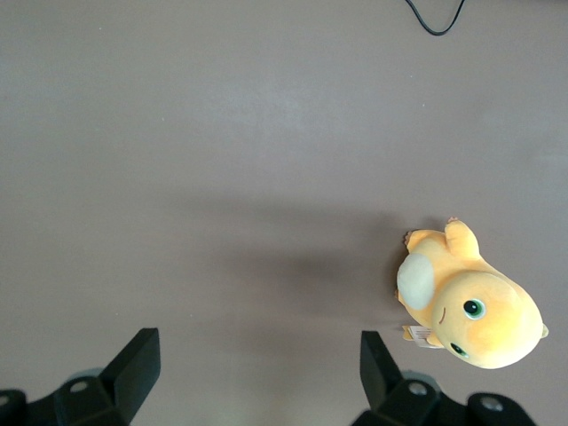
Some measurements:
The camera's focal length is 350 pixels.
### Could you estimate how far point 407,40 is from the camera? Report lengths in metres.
approximately 0.533m

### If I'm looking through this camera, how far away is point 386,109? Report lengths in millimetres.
approximately 548mm

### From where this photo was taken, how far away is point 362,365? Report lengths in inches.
approximately 5.6in

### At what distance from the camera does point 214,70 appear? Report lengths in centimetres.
approximately 53.4cm

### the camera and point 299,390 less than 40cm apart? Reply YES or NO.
NO

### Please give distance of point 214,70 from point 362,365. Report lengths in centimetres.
approximately 50.0cm

